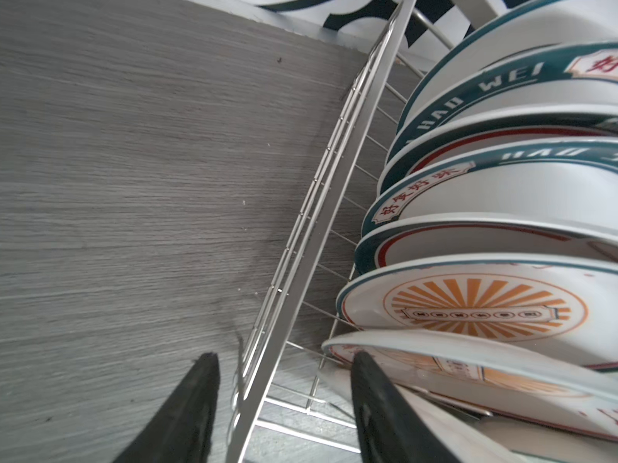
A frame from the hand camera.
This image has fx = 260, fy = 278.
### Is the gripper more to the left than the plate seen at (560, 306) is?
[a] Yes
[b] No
a

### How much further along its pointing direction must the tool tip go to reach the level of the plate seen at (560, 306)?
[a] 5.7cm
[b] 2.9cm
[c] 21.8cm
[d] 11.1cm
b

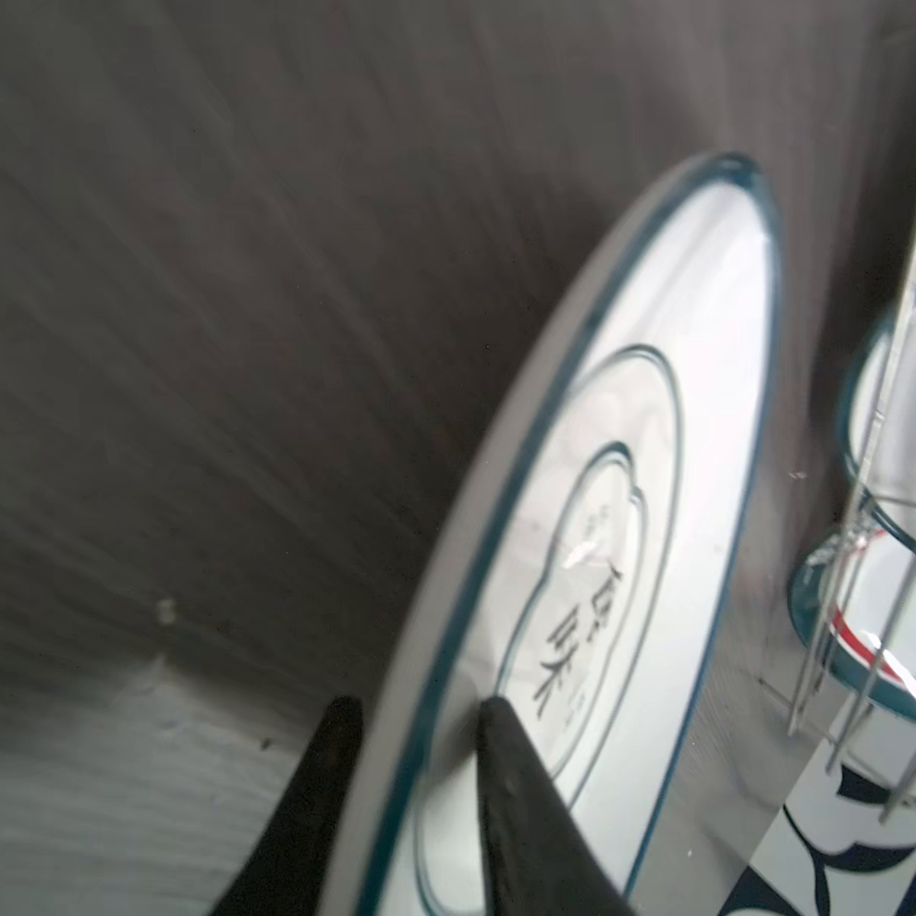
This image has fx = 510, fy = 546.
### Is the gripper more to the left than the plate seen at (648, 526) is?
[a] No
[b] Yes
b

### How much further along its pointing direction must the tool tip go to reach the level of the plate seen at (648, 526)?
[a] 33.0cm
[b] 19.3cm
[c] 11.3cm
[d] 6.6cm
d

